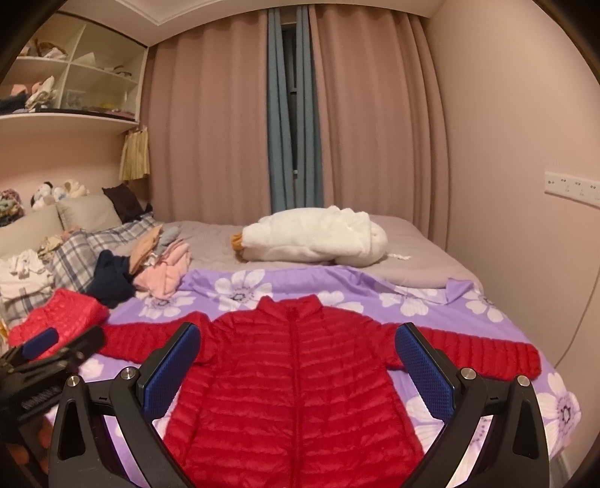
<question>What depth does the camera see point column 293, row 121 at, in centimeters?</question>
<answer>135.4 centimeters</answer>
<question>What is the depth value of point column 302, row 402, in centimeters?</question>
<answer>35.0 centimeters</answer>
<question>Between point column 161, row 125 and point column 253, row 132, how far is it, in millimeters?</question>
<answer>801 millimeters</answer>
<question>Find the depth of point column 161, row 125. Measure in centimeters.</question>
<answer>137.1 centimeters</answer>
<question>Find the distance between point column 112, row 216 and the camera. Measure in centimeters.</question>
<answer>112.6 centimeters</answer>
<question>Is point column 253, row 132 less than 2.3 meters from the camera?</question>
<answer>yes</answer>
